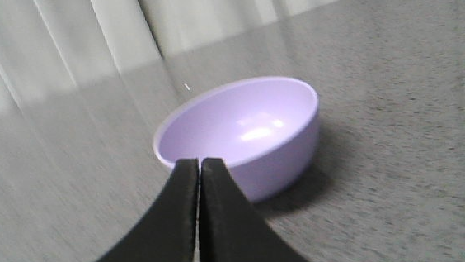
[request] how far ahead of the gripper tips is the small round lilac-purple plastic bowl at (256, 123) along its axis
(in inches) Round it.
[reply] 9 inches.
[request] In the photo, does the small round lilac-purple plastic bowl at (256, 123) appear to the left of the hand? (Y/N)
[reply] N.
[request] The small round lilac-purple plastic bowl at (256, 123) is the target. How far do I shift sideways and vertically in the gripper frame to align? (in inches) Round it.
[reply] Right: 2 inches, down: 4 inches.
